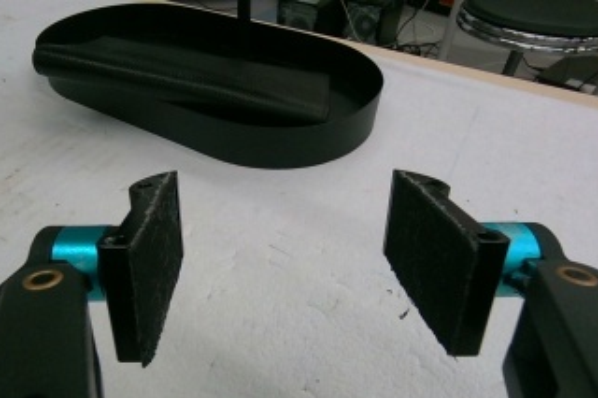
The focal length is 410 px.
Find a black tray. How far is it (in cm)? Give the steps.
Position in the image: (258, 139)
Edges: (35, 45), (372, 121)
Apparent size = √((372 - 35)² + (121 - 45)²) = 345 px
Actual size ≈ 22.1 cm
Depth = focal length × actual size / apparent size = 410 × 22.1 / 345 = 26.3 cm
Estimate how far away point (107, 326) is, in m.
0.175
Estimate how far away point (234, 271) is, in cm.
19.6
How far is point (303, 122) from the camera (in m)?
0.244
